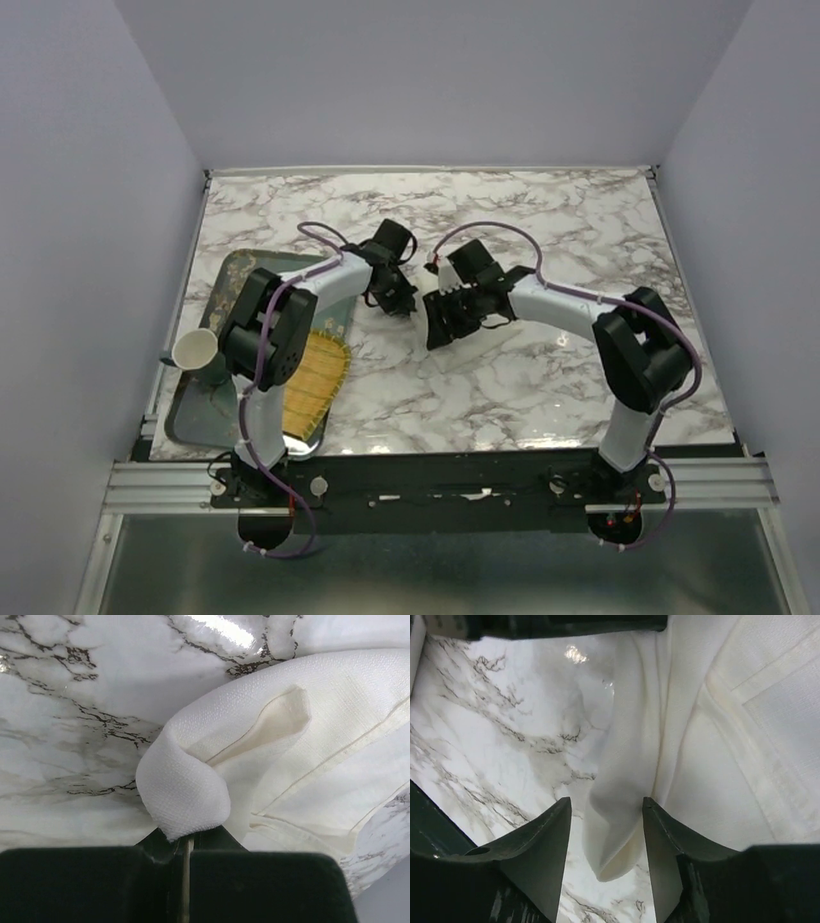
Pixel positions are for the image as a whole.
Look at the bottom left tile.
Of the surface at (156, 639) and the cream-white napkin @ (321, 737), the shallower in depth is the surface at (156, 639).
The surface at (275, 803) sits 19.0 centimeters from the camera.
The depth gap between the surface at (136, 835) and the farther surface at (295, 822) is 6.5 centimeters.
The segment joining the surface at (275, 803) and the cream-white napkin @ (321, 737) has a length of 5.8 centimeters.
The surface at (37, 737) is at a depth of 9.7 centimeters.
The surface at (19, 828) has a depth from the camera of 12.0 centimeters.
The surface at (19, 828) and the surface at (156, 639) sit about 10.8 centimeters from each other.
